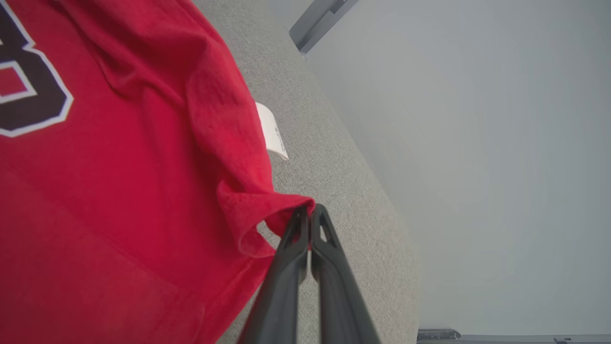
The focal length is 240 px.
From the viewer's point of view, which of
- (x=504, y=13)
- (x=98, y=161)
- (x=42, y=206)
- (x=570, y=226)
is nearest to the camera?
(x=42, y=206)

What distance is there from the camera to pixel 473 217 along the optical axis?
560 millimetres

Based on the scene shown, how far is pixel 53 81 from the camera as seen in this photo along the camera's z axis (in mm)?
110

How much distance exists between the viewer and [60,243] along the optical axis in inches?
3.63

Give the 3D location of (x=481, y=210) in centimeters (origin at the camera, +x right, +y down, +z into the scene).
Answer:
(41.5, 4.8, 54.7)

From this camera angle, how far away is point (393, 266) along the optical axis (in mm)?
306

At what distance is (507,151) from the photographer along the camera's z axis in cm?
47.6

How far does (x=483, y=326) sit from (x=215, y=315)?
0.847 meters

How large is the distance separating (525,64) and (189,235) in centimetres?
60.0

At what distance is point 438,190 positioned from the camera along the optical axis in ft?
1.899

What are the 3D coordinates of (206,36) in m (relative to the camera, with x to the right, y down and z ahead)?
(-0.049, -0.076, 0.114)

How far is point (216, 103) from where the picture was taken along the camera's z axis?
4.44 inches

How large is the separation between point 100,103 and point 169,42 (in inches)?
1.95

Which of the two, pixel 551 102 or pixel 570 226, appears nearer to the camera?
pixel 551 102

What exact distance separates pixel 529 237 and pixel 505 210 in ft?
0.272

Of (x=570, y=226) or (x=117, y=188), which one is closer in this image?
(x=117, y=188)

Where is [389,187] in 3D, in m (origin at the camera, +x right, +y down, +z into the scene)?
(0.228, -0.009, 0.639)

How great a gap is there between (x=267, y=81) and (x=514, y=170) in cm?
54.2

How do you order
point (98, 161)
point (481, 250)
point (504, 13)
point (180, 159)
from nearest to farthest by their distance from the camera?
point (98, 161) < point (180, 159) < point (504, 13) < point (481, 250)

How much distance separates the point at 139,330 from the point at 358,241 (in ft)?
0.675

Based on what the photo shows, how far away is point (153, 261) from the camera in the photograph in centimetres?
11.4

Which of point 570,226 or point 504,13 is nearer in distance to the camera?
point 504,13

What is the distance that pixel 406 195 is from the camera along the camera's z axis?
62.5cm
